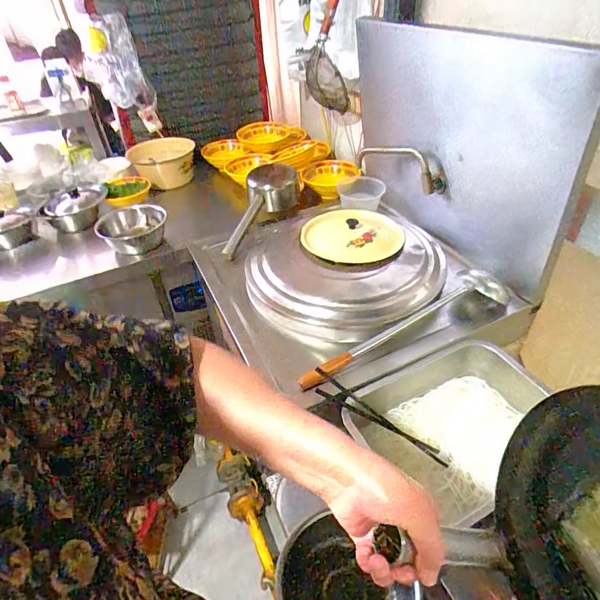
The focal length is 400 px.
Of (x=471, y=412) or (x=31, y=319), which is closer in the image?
(x=31, y=319)

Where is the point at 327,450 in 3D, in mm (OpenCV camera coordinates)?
(25, 135, 361)

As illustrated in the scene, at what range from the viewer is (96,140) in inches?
57.38

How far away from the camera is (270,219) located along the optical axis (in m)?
1.227

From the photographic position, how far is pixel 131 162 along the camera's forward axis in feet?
4.707

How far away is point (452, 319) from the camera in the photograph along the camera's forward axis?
0.879 metres

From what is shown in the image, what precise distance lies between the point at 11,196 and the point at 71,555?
4.687 ft

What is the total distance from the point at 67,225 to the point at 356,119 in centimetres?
97.9

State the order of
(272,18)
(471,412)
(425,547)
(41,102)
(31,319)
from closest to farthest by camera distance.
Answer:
(31,319) → (425,547) → (471,412) → (41,102) → (272,18)

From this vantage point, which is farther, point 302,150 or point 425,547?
point 302,150

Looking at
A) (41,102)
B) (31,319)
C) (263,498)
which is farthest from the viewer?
(41,102)

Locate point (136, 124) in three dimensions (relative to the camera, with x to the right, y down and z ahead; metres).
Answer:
(-0.684, -0.734, 1.664)

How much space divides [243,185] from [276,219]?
313mm

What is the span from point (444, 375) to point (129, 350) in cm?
67.9

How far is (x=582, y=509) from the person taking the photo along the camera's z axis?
20.79 inches

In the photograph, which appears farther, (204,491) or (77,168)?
(77,168)

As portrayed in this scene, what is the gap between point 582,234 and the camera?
2.614ft

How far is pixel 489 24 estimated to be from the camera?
0.899m

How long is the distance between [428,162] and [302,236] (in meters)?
0.364

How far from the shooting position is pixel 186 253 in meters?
1.155

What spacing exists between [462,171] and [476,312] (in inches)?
14.40

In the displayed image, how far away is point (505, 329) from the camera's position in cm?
96.7

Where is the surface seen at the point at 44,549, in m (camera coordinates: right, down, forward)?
(-0.116, 0.113, 0.183)
